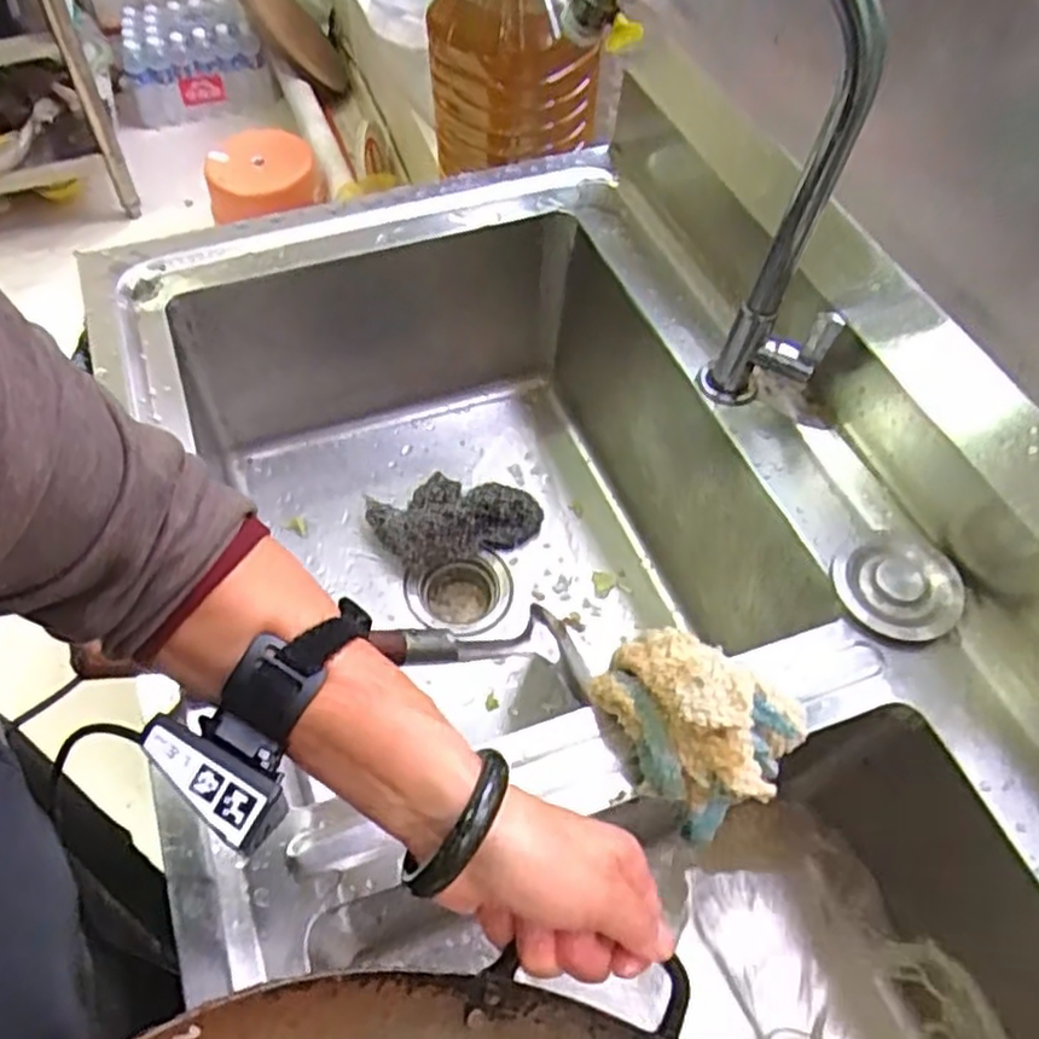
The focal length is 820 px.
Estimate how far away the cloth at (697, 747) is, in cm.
48.6
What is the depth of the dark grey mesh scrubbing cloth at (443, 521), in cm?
88.8
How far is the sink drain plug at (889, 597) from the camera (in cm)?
56.0
